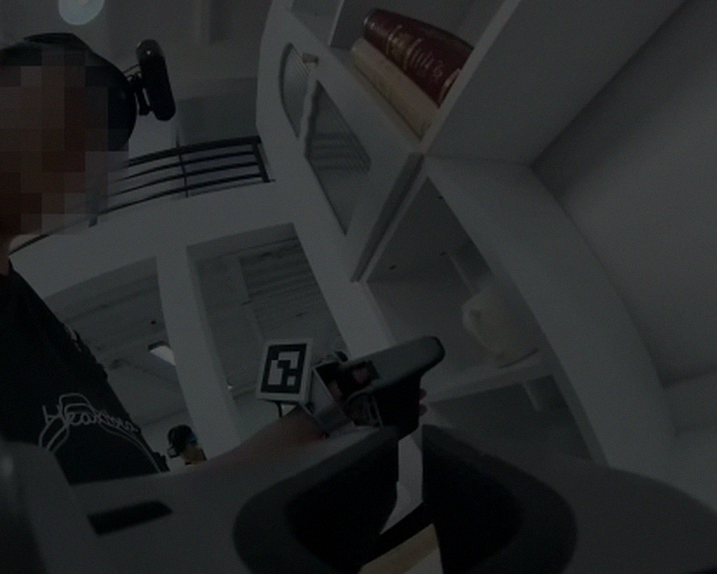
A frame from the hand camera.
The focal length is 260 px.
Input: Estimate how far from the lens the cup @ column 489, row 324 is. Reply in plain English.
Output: Around 27.3 cm.
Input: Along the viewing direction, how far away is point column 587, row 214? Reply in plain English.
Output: That's 29.2 cm.
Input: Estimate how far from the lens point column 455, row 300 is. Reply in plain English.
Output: Approximately 51.6 cm.
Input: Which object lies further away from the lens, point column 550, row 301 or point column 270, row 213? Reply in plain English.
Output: Point column 270, row 213 is deeper.
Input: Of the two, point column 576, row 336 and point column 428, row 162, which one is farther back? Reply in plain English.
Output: I think point column 428, row 162.
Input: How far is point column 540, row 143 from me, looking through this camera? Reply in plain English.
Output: 30.5 cm from the camera.
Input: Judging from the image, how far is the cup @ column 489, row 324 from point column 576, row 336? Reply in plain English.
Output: It comes to 9.6 cm.
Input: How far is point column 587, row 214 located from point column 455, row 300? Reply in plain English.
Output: Just about 29.5 cm.
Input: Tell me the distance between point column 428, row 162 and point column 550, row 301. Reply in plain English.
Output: It comes to 19.4 cm.
